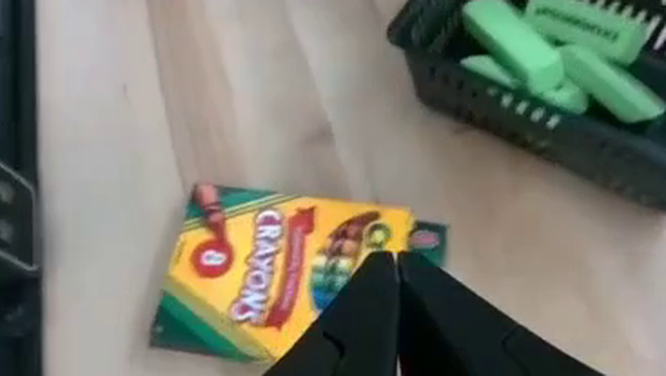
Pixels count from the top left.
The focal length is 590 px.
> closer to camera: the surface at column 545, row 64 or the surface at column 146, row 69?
The surface at column 545, row 64, it seems.
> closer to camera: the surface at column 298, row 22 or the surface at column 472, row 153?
The surface at column 472, row 153, it seems.
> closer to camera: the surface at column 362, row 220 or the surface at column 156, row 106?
The surface at column 362, row 220, it seems.
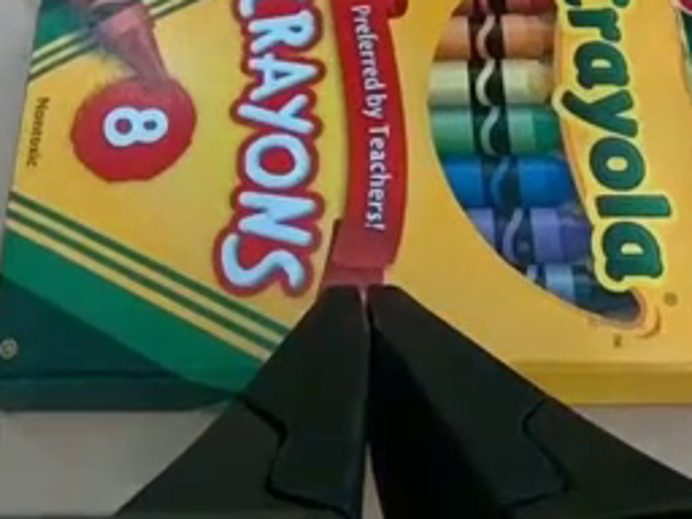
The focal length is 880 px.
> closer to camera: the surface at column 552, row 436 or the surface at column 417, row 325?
The surface at column 552, row 436, it seems.
